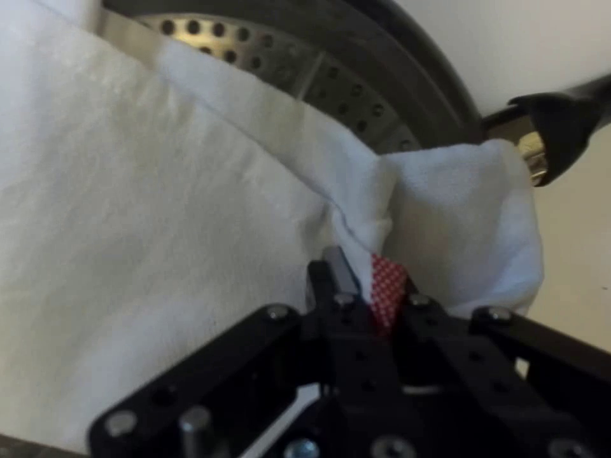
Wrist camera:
Looking at this photo, what's the depth of the spot at pixel (89, 402)? Answer: Approximately 160 millimeters.
depth from camera for the spot at pixel (518, 285) Answer: Approximately 176 millimeters.
what is distance of the spot at pixel (217, 298) to the camera Answer: Approximately 168 millimeters.
